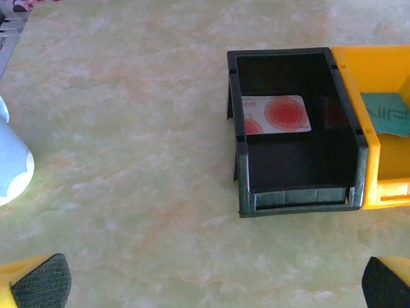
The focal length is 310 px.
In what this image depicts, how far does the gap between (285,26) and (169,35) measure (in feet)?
0.625

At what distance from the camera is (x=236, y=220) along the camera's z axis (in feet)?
1.061

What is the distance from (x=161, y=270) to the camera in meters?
0.299

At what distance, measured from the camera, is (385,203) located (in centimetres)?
29.3

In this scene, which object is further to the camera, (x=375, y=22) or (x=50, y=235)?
(x=375, y=22)

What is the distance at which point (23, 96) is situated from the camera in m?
0.432

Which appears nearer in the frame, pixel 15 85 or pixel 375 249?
pixel 375 249

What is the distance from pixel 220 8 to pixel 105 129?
0.299 meters

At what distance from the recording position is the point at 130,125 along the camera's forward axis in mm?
397

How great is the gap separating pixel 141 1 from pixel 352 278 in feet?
1.755

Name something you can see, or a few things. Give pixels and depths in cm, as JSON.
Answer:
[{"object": "black bin", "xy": [295, 196], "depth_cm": 29.6}, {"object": "grey-green card", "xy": [388, 114], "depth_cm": 37.6}]

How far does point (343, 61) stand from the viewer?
13.23 inches

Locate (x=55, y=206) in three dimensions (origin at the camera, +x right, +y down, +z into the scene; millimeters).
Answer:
(-165, 58, 339)

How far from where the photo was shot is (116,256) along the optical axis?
1.008 ft

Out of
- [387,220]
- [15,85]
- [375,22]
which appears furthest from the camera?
[375,22]

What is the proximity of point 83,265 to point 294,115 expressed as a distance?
11.39 inches

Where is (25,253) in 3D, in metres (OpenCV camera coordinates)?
(-0.182, 0.101, 0.312)

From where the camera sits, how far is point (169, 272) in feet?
0.976
